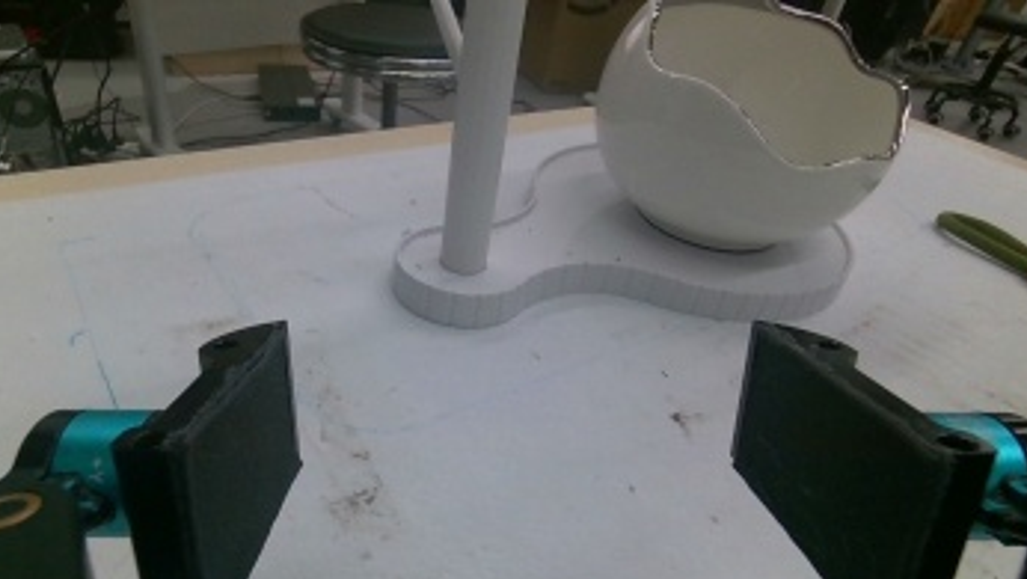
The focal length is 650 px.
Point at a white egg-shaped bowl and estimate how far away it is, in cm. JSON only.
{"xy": [749, 123], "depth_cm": 25.0}
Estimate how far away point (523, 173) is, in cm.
36.9
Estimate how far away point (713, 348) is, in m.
0.274
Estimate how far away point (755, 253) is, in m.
0.318
